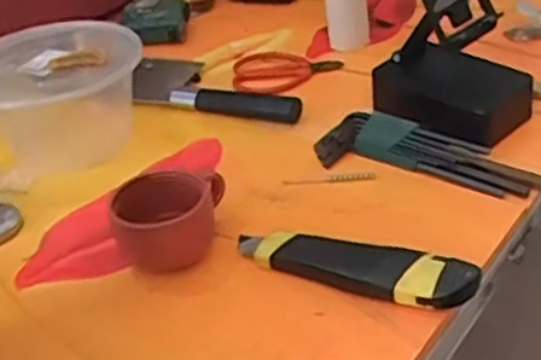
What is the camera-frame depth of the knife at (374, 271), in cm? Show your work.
Opposite edges: (238, 242), (477, 291)
True size across the view ~ 15.7 cm
Apparent size = sqrt((477 - 238)**2 + (291 - 242)**2) = 244 px
Focal length ~ 760 px
Depth = focal length * true size / apparent size = 760 * 15.7 / 244 = 48.9 cm
